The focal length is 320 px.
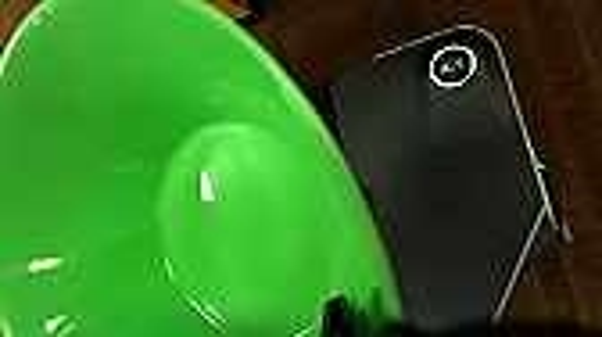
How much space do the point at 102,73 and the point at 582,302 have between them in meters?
0.840

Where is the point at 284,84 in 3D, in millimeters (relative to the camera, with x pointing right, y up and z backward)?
(-5, 25, -98)

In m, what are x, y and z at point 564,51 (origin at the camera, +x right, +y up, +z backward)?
(0.481, 0.213, -0.587)

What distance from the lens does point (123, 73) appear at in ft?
0.475

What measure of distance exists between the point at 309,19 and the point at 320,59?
4.07 inches

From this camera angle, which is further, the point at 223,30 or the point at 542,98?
the point at 542,98

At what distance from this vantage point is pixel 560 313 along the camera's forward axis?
63.5cm

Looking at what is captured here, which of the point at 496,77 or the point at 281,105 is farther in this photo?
the point at 496,77

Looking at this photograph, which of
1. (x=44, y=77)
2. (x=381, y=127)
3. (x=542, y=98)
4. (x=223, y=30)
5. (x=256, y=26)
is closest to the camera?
(x=223, y=30)

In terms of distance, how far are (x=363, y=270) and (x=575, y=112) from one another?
0.696 meters

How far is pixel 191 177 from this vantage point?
17.5 centimetres

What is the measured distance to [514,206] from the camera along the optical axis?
381 millimetres

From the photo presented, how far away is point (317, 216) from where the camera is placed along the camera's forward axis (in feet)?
0.471

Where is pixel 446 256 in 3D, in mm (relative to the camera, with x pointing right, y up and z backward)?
(188, -113, -417)

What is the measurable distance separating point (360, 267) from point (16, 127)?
6.34 inches

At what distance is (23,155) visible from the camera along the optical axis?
0.494 ft

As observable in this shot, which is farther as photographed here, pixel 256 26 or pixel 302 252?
pixel 256 26

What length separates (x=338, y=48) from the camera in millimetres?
784

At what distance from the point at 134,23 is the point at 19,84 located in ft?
0.200

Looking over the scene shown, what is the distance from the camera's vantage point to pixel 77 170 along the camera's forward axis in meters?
0.162

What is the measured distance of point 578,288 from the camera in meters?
0.615

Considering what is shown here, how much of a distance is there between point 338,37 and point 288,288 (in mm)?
737

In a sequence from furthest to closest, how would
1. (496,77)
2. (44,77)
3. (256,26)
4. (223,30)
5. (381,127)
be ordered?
(256,26) → (381,127) → (496,77) → (44,77) → (223,30)
